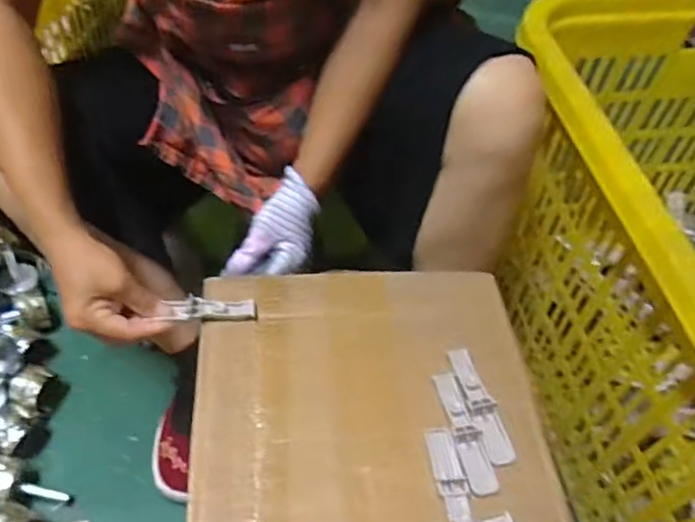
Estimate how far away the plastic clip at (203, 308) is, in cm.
52.3
